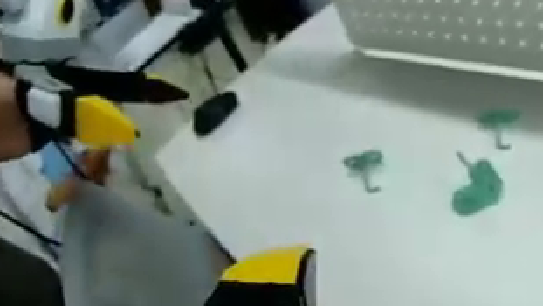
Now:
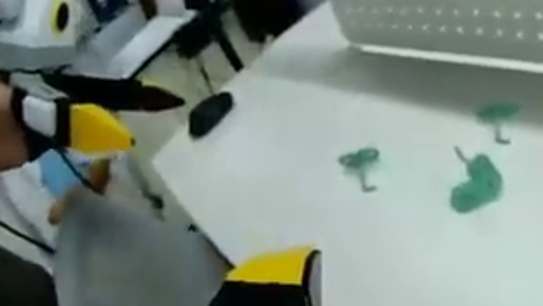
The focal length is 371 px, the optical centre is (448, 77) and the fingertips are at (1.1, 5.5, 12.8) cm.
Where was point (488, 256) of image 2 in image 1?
[489, 258]
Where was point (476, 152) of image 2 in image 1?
[478, 157]
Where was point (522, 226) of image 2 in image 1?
[524, 230]
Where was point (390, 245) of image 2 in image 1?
[393, 246]
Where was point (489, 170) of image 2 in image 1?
[490, 175]
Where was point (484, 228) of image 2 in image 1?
[485, 230]
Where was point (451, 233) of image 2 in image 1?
[453, 235]
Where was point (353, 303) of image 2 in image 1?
[357, 301]
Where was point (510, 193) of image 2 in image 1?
[511, 196]
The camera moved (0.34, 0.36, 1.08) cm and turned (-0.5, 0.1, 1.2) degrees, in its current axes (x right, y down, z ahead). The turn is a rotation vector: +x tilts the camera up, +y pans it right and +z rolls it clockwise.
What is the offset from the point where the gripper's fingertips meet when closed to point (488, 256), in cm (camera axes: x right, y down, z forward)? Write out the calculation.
Match in image 1: (489, 258)
Lens distortion: too large to triangulate
Depth by eye ≈ 26.9 cm
Right of the camera ≈ 3.1 cm
Down from the camera ≈ 14.2 cm
From the fingertips = (right, down, depth) - fingertips = (3.1, 14.2, 26.9) - (1.1, 5.5, 12.8) = (2.0, 8.7, 14.1) cm
Would closing now pinch that exact spot? no
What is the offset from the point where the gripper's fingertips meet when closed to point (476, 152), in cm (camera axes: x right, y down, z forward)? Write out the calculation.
Match in image 1: (478, 157)
Lens distortion: small
With the camera's turn undone = (478, 157) rotated by (0.5, -0.1, -1.2) degrees = (479, 153)
Disparity in x = 479 - 476 = 3 px, too small to triangulate
Depth by eye ≈ 35.9 cm
Right of the camera ≈ 2.8 cm
Down from the camera ≈ 7.4 cm
From the fingertips = (right, down, depth) - fingertips = (2.8, 7.4, 35.9) - (1.1, 5.5, 12.8) = (1.7, 1.9, 23.1) cm
Would closing now pinch that exact spot? no
